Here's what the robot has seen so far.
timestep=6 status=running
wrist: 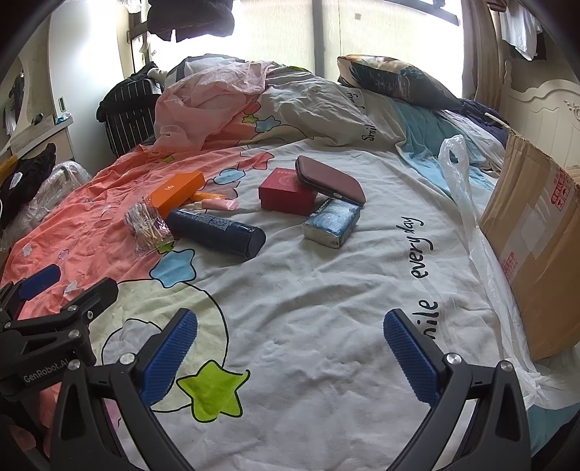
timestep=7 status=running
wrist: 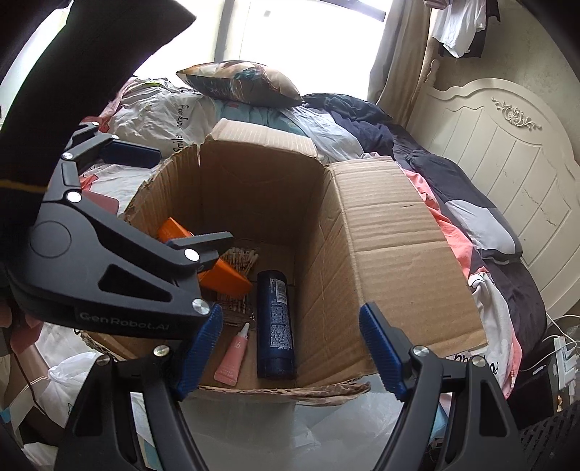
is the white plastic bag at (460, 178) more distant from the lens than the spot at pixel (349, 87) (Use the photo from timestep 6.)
no

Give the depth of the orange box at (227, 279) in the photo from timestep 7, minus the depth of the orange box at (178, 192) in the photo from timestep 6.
-6.8 cm

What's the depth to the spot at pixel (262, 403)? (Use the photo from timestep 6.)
12.9 cm

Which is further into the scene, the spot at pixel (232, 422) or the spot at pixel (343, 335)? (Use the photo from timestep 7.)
the spot at pixel (232, 422)

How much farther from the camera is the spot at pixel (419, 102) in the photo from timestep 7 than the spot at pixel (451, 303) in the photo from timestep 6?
89.3 cm

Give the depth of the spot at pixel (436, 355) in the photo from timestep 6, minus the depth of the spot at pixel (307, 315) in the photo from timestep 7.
-15.5 cm

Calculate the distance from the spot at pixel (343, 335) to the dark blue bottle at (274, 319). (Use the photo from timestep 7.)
11.3 cm

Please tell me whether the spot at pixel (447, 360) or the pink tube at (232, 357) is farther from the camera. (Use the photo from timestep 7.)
the pink tube at (232, 357)

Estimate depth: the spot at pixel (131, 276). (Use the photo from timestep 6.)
21.8 cm

